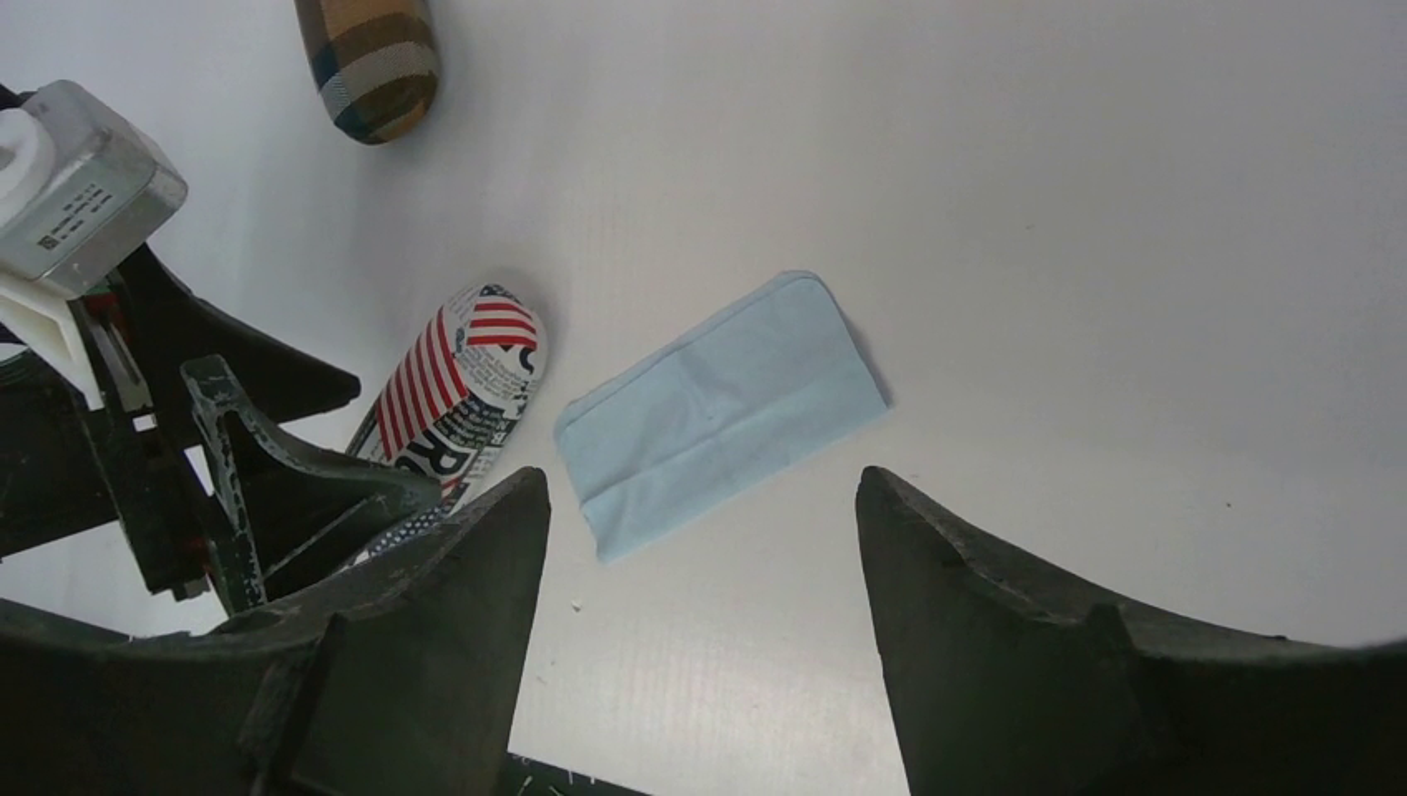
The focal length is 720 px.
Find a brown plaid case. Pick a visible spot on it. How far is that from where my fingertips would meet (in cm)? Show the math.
Where the fingertips would meet: at (700, 480), depth ≈ 14.9 cm
Brown plaid case: at (369, 37), depth ≈ 33.8 cm
Ahead = object depth - fingertip depth = 33.8 - 14.9 = 18.9 cm
Right of the fingertips ≈ -16.1 cm
Down from the fingertips ≈ -19.0 cm
Total distance = sqrt(ahead^2 + right^2 + down^2) = sqrt(18.9^2 + (-16.1)^2 + (-19.0)^2) = 31.3 cm
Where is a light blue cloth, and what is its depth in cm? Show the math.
Location: (754, 390)
Edges: (573, 485), (848, 336)
Apparent size = sqrt((848 - 573)^2 + (485 - 336)^2) = 313 px
Real size ≈ 13.4 cm
Depth = focal length * real size / apparent size = 720 * 13.4 / 313 = 30.8 cm
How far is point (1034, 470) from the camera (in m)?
0.240
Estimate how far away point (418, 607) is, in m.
0.082
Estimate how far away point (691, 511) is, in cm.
28.7
